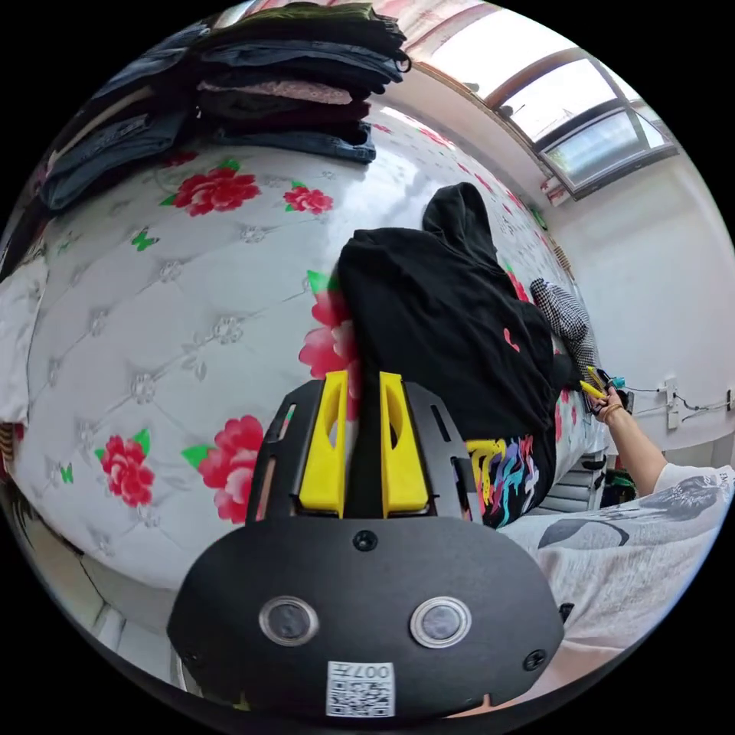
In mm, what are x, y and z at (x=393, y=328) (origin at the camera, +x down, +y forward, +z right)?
(-55, 263, 29)

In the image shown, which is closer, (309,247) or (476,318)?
(309,247)

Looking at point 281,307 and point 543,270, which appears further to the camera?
point 543,270

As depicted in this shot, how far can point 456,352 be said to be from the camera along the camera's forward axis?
0.310 m

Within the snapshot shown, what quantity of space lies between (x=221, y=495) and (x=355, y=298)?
0.265 meters

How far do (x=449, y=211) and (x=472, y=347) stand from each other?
316 mm

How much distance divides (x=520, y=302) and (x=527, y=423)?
0.316 metres

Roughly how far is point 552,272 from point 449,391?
4.227ft

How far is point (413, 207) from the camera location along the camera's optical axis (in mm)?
396

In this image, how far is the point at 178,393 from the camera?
16.9cm

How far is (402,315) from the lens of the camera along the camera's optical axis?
0.900ft

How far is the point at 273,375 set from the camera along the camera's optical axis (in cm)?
21.7

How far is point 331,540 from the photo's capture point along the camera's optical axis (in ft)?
0.150

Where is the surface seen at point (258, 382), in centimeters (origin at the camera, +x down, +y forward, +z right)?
(0.9, 20.9, -11.7)

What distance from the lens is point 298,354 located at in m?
0.233

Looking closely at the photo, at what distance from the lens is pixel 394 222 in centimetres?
35.4

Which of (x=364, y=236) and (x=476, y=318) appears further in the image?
(x=476, y=318)

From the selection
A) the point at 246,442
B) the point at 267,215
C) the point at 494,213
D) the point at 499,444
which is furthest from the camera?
the point at 494,213

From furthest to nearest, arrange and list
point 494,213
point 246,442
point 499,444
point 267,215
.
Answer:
point 494,213
point 499,444
point 267,215
point 246,442

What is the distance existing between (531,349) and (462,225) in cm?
33.3

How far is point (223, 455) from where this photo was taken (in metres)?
0.179

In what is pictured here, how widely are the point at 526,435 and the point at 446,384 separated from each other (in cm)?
27.9

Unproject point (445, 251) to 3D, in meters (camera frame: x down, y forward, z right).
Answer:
(-0.233, 0.359, 0.146)
